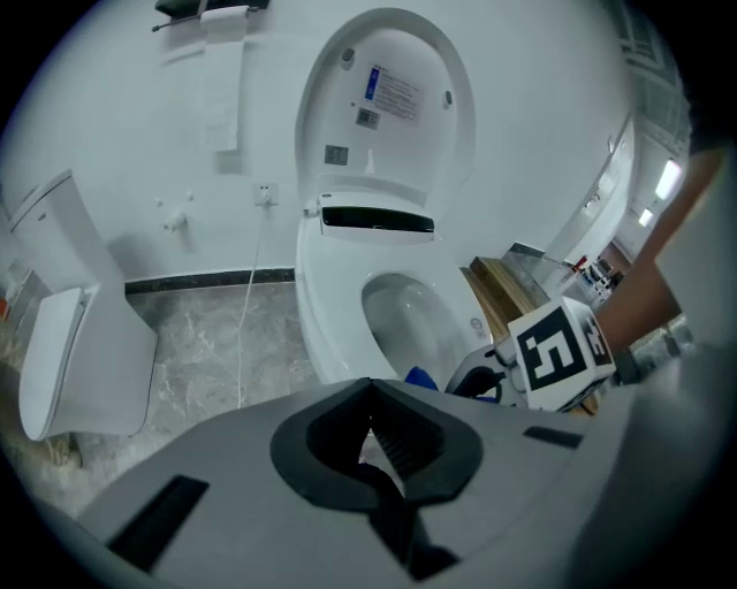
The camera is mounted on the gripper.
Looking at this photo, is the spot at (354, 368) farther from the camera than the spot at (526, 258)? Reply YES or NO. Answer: NO.
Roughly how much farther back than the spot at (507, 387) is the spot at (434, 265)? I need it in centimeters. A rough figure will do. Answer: 29 cm.
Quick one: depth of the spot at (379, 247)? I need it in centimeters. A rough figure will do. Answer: 39 cm.
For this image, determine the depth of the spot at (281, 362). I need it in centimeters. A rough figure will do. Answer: 60 cm.
